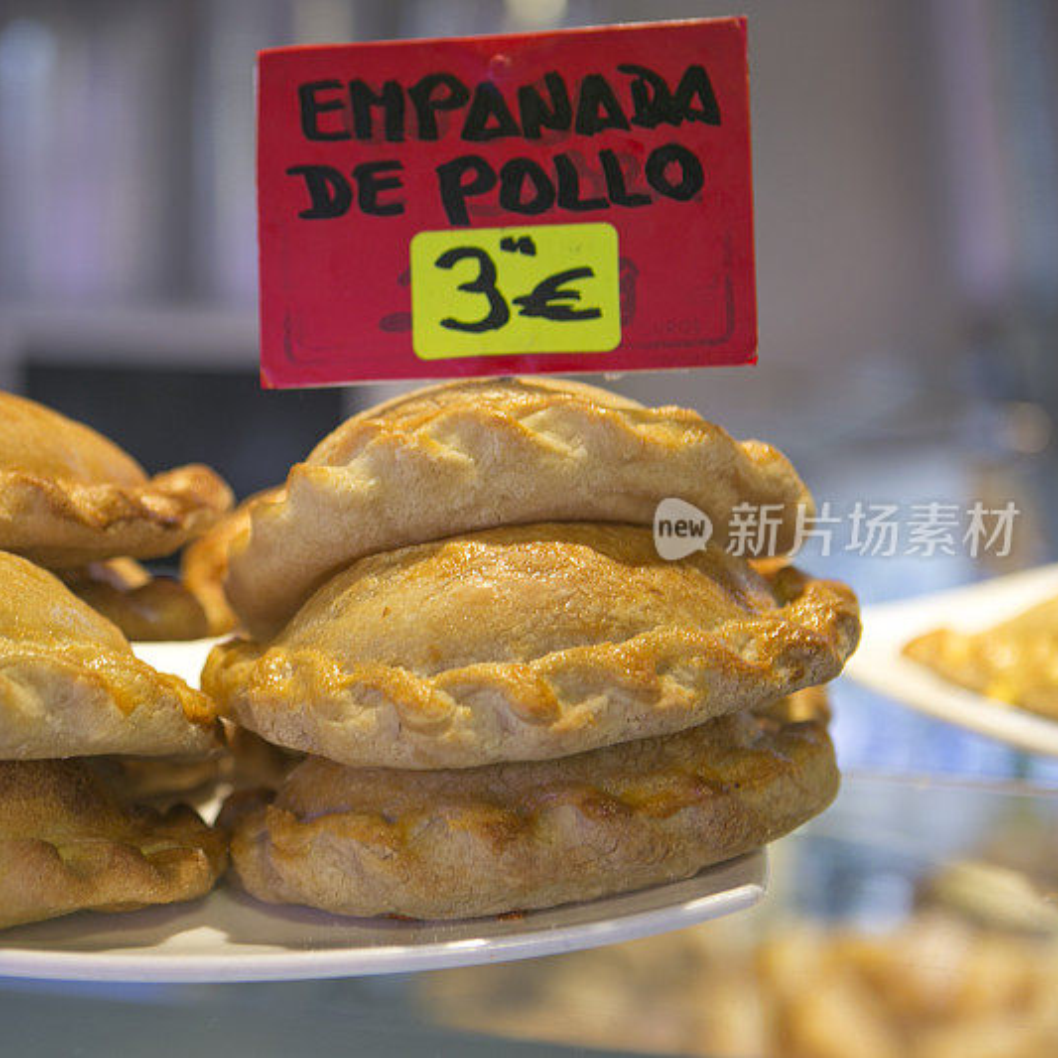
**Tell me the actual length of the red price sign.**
0.112 m

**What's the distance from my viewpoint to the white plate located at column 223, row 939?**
0.440 m

